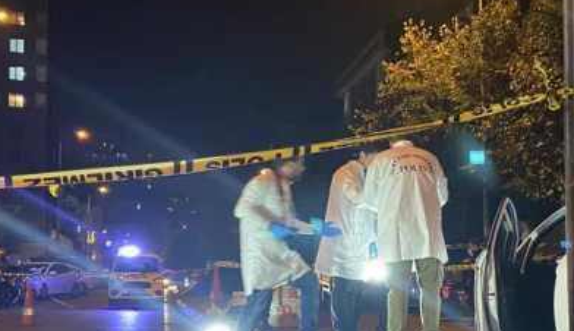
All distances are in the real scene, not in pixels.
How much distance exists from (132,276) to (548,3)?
15981 millimetres

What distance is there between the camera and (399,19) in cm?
4891

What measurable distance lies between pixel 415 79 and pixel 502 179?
202 inches

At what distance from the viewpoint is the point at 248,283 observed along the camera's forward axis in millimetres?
9223

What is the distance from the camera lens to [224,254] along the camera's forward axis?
42.4 meters

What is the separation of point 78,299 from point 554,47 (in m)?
25.2

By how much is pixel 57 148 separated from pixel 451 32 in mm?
55982

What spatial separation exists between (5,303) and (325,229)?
20.6 m

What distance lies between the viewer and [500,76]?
21380 mm

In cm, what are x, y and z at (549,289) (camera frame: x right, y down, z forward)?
(223, 105, 801)

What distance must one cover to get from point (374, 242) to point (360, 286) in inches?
43.0

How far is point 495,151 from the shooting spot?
679 inches

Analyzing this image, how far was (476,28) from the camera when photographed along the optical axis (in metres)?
22.2

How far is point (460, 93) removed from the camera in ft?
74.0

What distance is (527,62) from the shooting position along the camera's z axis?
1443 centimetres

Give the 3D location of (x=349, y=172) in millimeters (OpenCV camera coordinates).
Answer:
(661, 72, 10130)

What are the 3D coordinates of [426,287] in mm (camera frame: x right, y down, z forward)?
(1260, 1100, 8536)

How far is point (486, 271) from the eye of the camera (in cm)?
829
